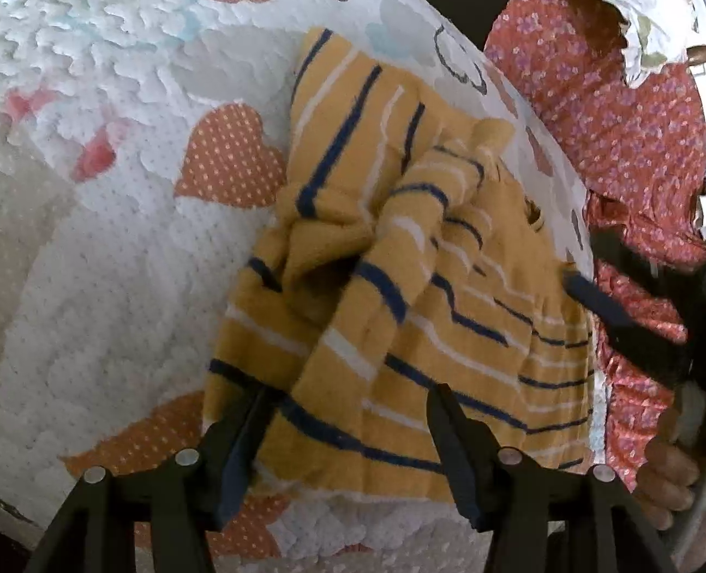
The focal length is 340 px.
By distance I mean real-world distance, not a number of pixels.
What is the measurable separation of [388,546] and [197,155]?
0.235m

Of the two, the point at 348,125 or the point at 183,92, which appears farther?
the point at 348,125

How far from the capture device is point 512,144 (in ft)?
1.262

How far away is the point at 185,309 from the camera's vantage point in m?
0.118

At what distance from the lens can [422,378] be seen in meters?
0.158

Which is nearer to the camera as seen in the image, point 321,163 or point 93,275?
point 93,275

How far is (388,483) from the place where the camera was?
0.138 metres

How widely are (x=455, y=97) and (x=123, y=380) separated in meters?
0.365

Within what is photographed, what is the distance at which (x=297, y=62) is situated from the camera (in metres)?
0.182

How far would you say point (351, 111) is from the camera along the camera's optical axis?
0.173 meters

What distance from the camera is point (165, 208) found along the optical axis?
0.119 meters

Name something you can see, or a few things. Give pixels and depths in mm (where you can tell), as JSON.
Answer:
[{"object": "heart-print blanket", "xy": [81, 209], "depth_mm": 95}, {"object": "striped garment", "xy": [408, 307]}]

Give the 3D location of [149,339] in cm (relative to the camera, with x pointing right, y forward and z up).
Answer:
(-7.5, 10.7, -1.9)

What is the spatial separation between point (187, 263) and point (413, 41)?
32.8 cm

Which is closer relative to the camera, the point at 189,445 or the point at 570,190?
the point at 189,445

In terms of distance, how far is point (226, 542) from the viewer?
108mm

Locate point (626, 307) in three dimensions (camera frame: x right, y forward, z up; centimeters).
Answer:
(58.6, 54.3, -3.6)

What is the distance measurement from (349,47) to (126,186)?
17.2cm
